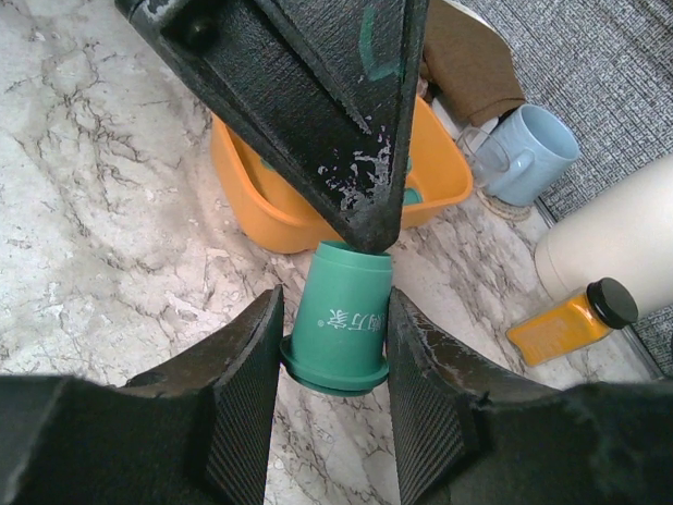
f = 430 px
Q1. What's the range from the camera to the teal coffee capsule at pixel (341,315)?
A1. ~12.4 centimeters

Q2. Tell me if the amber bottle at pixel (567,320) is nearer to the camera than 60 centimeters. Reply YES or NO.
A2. YES

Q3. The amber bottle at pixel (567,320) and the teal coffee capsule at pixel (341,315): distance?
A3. ~31.9 centimeters

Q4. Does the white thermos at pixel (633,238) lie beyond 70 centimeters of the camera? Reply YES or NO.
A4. NO

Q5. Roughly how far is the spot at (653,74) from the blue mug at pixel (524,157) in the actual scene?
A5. ~21.5 centimeters

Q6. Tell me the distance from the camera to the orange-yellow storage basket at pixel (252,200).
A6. ~30.3 centimeters

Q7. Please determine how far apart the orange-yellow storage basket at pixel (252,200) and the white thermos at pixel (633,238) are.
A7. ~36.1 centimeters

